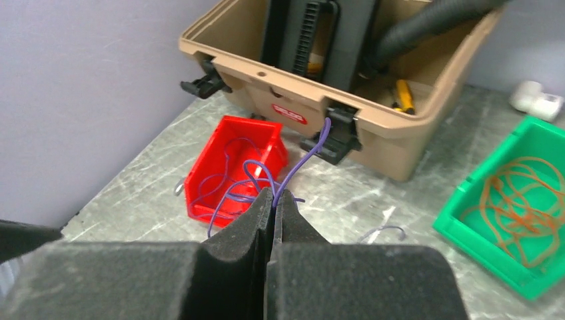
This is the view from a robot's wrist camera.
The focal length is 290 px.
Q1. Estimate depth: point 196,101. (Unit: cm) Reply in plain English.
A1. It's about 68.7 centimetres away.

Q2. If you measured from the camera, would point 536,239 or point 62,208 be closer? Reply in plain English.
A2. Looks like point 536,239.

Q3. Between point 20,266 and point 471,201, which is nearer the lens? Reply in plain English.
A3. Looks like point 471,201.

